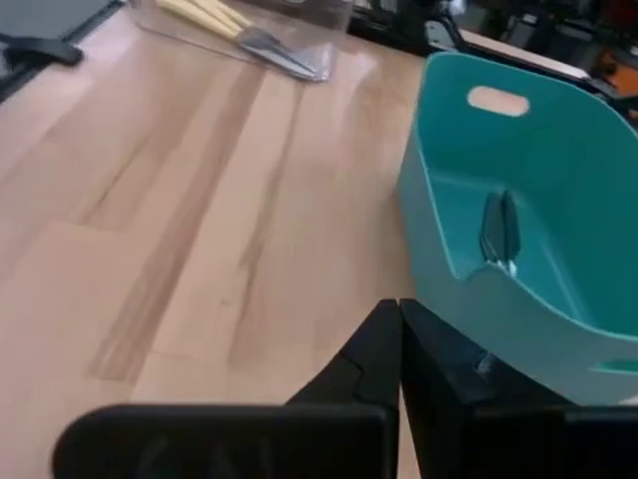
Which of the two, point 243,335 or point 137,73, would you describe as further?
point 137,73

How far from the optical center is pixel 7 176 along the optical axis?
310mm

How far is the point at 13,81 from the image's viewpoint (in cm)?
38.1

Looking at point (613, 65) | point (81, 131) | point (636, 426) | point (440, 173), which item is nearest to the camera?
point (636, 426)

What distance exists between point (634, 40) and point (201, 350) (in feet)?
10.64

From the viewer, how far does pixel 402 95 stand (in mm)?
523

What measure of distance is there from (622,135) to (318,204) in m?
0.26

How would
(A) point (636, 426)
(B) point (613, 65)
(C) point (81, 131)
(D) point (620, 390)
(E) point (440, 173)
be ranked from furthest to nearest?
(B) point (613, 65)
(E) point (440, 173)
(C) point (81, 131)
(D) point (620, 390)
(A) point (636, 426)

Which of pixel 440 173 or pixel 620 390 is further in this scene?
pixel 440 173

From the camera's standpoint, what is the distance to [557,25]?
2367 millimetres

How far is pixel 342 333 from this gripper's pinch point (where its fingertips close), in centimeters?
17.4

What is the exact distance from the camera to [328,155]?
1.341 feet

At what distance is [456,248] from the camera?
0.36 m

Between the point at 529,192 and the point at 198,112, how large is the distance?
0.33 m

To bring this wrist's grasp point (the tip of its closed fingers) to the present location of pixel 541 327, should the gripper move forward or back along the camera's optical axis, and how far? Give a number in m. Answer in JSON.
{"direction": "forward", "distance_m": 0.090}

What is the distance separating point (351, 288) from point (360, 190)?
0.11 meters

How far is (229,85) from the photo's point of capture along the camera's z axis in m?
0.45

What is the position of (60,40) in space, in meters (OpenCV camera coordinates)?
(-0.247, -0.190, 0.430)

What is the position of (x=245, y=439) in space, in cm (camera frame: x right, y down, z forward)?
(-0.6, 1.6, 3.5)

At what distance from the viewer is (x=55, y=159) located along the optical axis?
331 mm

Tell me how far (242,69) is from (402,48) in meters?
0.27

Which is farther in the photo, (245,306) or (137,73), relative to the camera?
(137,73)

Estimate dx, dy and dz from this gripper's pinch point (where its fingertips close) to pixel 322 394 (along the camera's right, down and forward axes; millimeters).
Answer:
(-20, 3, -48)

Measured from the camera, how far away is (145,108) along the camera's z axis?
396 millimetres

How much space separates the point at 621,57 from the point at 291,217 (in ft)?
9.81

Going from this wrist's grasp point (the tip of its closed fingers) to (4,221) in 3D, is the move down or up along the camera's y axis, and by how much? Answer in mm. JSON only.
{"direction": "up", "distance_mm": 30}

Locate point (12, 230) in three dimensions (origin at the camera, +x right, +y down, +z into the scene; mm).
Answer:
(-189, -5, 281)
